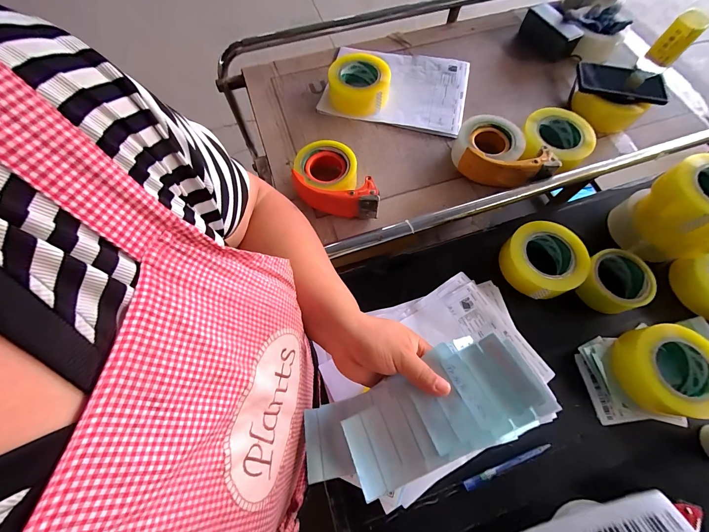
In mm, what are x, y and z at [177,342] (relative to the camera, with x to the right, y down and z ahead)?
(-112, 48, 188)

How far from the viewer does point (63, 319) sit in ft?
0.494

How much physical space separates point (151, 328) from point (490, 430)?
288 mm

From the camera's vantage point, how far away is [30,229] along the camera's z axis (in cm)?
14.2

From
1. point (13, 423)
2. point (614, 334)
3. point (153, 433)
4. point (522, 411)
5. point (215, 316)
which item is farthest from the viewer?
point (614, 334)

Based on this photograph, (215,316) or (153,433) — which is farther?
(215,316)

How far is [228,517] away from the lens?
200 millimetres

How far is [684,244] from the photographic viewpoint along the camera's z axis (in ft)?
1.566

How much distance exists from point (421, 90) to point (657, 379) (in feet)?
2.135

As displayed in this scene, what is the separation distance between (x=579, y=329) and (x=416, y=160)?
40.7cm

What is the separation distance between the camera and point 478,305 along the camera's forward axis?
0.491 metres

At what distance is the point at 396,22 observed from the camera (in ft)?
2.415

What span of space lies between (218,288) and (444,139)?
1.776 ft

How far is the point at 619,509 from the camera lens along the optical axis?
0.573 feet

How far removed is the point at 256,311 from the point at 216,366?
0.185 feet

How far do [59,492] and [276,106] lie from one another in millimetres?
666

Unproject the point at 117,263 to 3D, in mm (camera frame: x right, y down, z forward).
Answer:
(-138, -1, 173)

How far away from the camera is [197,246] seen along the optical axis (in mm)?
216

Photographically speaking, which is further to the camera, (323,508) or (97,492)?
(323,508)

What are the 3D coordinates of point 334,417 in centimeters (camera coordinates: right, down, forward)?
(-2.3, 17.8, 35.1)

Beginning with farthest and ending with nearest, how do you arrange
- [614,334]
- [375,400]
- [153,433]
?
[614,334], [375,400], [153,433]

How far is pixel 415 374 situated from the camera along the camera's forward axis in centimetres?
29.6

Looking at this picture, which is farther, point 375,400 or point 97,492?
point 375,400
